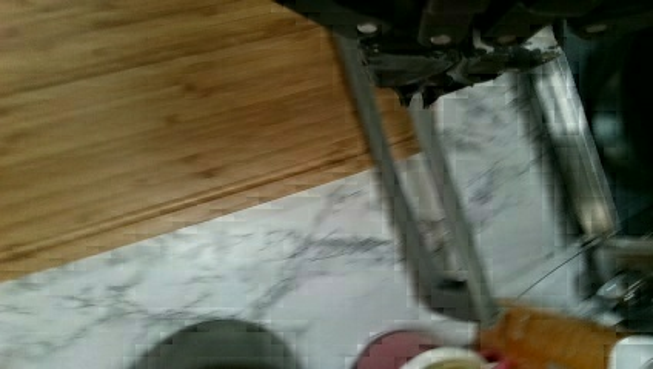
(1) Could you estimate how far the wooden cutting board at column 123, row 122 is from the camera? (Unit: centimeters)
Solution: Looking through the camera, the wooden cutting board at column 123, row 122 is about 37.8cm away.
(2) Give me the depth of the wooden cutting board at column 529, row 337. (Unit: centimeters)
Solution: Relative to the camera, the wooden cutting board at column 529, row 337 sits at a depth of 39.0cm.
